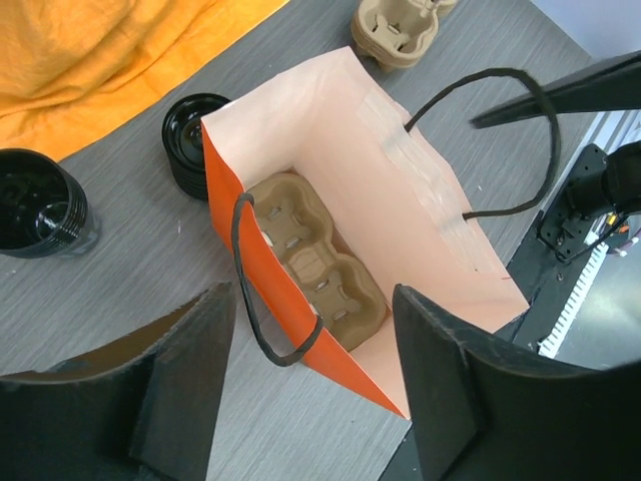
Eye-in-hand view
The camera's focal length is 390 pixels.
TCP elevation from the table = 33.8 centimeters
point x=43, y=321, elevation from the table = 0.0 centimeters
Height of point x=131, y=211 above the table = 0.0 centimeters
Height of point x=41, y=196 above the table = 6.0 centimeters
